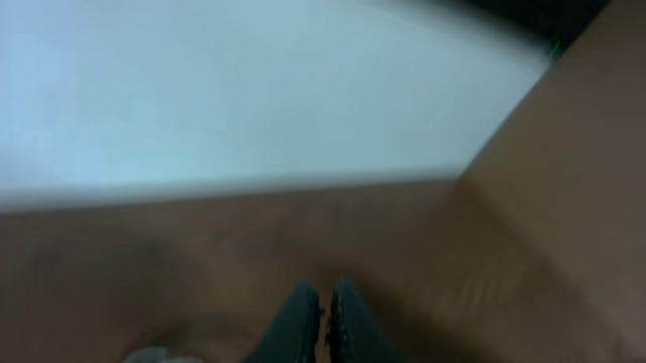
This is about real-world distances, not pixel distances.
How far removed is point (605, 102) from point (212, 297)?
891mm

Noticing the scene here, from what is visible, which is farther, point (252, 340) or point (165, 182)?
point (165, 182)

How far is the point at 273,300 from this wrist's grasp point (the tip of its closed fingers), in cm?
40.2

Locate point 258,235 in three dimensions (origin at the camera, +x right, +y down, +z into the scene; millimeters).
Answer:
(-111, 88, 542)

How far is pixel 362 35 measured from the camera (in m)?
0.494

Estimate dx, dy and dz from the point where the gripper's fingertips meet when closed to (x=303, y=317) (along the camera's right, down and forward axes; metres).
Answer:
(-0.004, -0.004, -0.024)

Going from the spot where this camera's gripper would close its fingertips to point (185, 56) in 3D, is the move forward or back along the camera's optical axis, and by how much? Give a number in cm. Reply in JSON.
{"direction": "forward", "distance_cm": 29.4}

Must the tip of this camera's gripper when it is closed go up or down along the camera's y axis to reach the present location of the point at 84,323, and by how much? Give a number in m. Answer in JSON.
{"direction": "down", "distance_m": 0.121}

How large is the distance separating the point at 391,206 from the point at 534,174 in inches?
16.31

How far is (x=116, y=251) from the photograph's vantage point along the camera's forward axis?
42.5 cm

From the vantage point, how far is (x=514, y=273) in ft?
2.487

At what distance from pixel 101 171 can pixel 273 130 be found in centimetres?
24.7

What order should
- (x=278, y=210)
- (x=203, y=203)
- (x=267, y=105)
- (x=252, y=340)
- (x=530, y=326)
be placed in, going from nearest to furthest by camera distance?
(x=252, y=340)
(x=267, y=105)
(x=203, y=203)
(x=278, y=210)
(x=530, y=326)

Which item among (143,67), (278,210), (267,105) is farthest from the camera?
(278,210)

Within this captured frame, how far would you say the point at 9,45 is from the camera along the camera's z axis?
0.306 metres

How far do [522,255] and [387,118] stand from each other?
0.527 m

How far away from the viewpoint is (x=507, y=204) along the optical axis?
0.917m

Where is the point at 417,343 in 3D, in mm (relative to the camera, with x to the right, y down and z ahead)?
(143, 253, 510)

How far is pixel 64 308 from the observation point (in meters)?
0.357

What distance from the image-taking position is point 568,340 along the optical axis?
2.167 ft

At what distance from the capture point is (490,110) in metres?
0.841

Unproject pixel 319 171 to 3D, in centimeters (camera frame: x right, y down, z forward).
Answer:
(-1.3, -2.1, 66.9)

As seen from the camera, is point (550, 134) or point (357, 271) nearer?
point (357, 271)

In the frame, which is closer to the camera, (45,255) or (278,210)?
(45,255)

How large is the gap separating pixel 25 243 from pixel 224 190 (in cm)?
26.5

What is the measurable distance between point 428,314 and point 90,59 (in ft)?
1.965

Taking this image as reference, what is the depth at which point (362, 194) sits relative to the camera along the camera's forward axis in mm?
749
